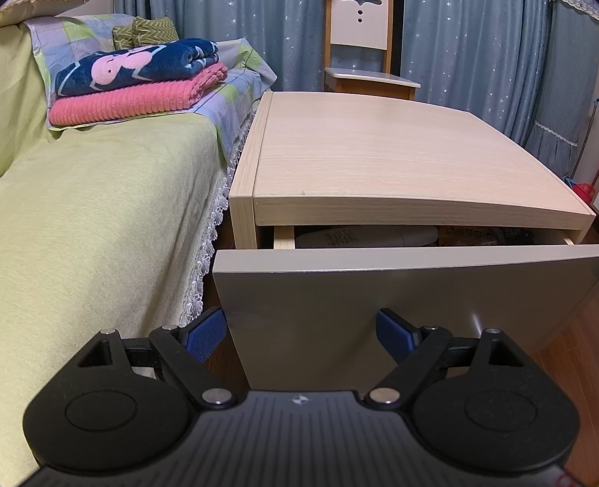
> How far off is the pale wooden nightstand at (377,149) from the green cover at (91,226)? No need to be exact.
around 329 millimetres
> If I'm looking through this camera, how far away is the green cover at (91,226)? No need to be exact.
around 272 millimetres
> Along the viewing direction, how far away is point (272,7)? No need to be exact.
around 1160 millimetres
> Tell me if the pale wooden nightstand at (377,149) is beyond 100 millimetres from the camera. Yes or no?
yes
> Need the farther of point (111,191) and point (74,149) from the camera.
point (74,149)
